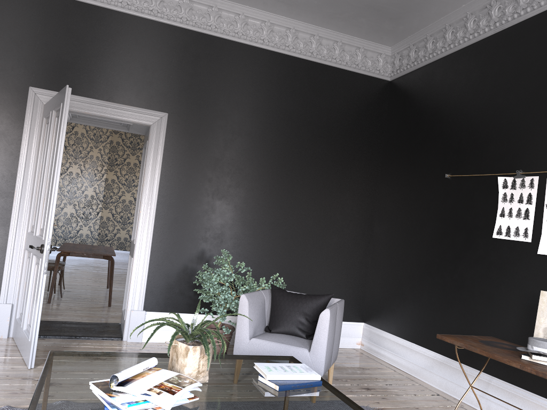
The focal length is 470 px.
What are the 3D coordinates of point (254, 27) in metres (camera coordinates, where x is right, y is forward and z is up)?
(-0.23, 5.57, 2.20)

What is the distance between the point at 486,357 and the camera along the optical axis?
422 centimetres

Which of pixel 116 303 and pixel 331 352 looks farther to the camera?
pixel 116 303

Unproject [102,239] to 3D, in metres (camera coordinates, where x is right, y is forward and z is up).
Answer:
(-4.89, 13.57, -0.73)

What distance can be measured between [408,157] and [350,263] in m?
1.51

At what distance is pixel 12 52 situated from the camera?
187 inches

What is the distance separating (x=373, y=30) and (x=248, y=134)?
77.2 inches

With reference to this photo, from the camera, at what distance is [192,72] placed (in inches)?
211

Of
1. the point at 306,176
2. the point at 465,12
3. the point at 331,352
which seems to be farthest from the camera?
the point at 306,176

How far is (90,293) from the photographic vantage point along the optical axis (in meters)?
7.81

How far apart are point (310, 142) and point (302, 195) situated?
660 millimetres

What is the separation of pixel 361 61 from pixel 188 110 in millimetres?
2327

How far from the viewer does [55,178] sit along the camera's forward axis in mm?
3945

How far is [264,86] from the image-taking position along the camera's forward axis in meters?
5.67

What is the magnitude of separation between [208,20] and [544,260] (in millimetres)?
4193

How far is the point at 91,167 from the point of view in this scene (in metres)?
13.2

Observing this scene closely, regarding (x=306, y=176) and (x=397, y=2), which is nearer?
(x=397, y=2)

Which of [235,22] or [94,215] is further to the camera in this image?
[94,215]

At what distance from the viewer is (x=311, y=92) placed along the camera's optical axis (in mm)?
5880

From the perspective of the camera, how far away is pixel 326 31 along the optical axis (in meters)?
5.82

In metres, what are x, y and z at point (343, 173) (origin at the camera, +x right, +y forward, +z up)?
(0.89, 6.03, 0.53)

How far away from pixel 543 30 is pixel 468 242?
198 cm

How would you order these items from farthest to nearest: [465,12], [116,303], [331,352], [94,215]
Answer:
[94,215] → [116,303] → [465,12] → [331,352]
